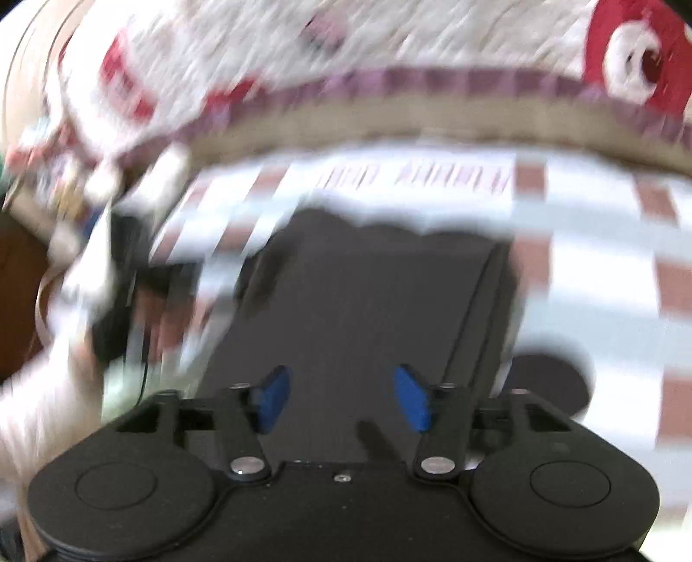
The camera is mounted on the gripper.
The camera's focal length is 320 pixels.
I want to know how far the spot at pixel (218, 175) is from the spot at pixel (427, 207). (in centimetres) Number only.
43.8
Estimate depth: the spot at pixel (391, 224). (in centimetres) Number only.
35.6
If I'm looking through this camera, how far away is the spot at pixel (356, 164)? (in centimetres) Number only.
44.3
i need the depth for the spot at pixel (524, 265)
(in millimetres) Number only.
286
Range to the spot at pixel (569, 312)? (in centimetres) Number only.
24.8
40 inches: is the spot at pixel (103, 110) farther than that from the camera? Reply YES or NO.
NO.
